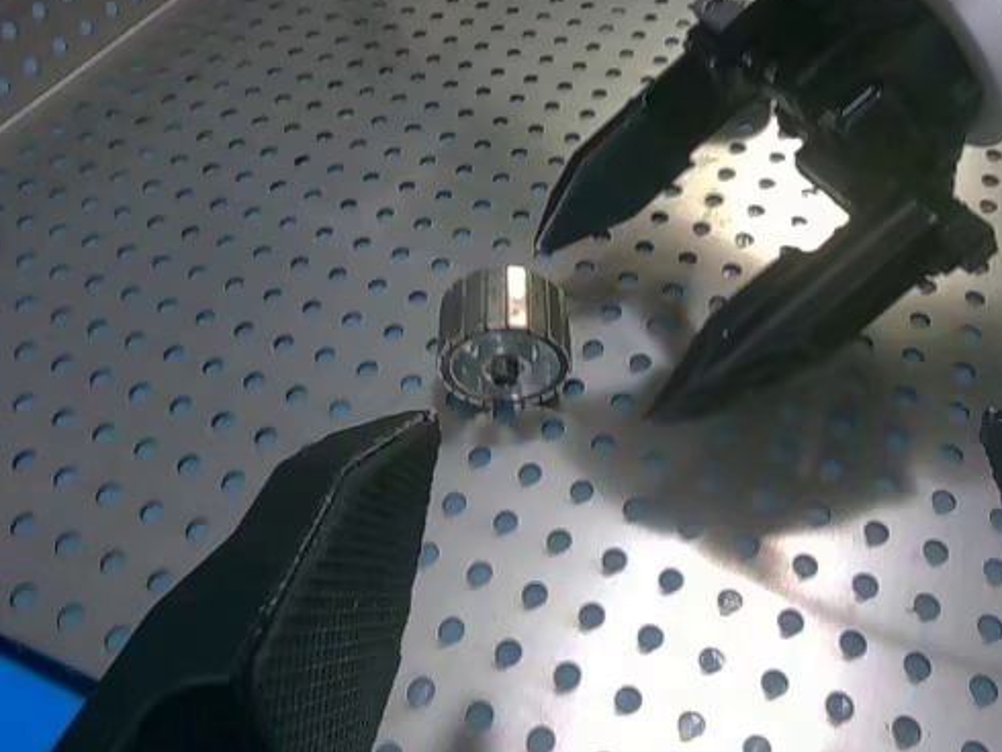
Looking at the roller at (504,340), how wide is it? Around 3.3 cm
